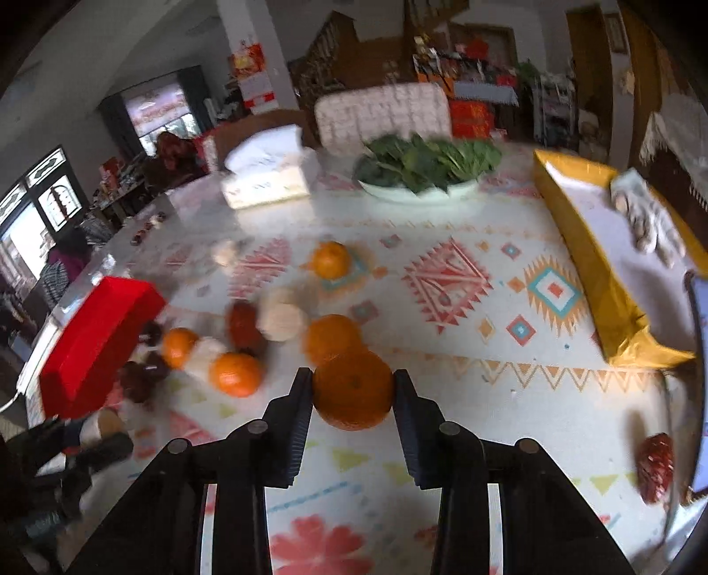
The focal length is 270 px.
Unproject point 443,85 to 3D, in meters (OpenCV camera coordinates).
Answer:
(0.797, -1.874, 1.640)

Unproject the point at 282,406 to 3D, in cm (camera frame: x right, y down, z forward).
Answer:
(-2.4, 3.5, 8.9)

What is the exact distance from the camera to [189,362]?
162mm

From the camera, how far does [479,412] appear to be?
12.6cm

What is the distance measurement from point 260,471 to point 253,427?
1.6 centimetres

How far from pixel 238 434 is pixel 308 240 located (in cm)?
22.9

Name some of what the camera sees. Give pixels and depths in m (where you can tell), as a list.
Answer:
- red date (655, 465)
- phone (707, 423)
- yellow box (589, 274)
- orange (353, 394): 0.104 m

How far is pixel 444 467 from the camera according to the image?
64 millimetres

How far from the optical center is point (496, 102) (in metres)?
1.62

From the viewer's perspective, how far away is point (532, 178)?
11.35 inches

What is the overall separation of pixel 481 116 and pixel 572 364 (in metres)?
2.01

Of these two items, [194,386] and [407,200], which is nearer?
[194,386]

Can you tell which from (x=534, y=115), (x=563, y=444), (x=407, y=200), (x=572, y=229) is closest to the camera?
(x=563, y=444)

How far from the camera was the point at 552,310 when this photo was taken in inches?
6.08

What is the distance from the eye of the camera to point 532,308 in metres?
0.16

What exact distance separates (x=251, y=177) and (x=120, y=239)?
1.905 feet

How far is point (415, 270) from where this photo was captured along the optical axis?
20.9cm

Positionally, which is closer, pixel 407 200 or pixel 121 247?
pixel 407 200
